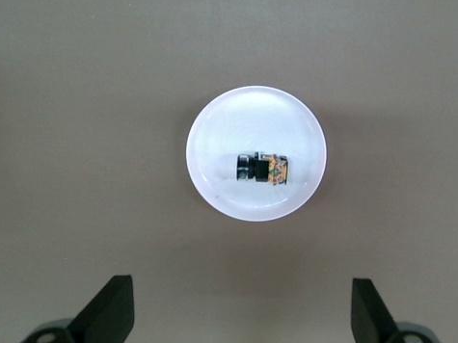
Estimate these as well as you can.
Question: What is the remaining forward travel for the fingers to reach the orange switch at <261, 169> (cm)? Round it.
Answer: That'd be 32 cm.

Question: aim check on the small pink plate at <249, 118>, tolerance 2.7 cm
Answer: no

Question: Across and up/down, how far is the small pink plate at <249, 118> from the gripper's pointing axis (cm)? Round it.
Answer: Move the gripper 1 cm left and 7 cm up.

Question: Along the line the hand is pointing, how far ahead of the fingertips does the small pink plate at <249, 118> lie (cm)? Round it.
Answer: The small pink plate at <249, 118>: 34 cm.

